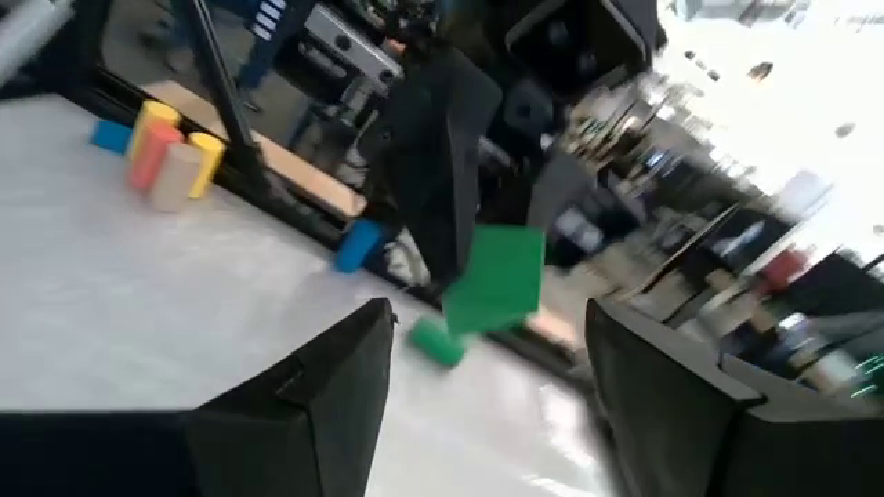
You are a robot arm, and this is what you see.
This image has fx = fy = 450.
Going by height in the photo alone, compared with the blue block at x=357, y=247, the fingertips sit lower.
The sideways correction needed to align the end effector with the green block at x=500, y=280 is 9 mm to the right.
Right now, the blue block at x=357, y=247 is 413 mm from the gripper tips.
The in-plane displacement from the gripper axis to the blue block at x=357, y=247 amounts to 106 mm to the left and 124 mm down.
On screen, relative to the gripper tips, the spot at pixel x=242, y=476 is lower.
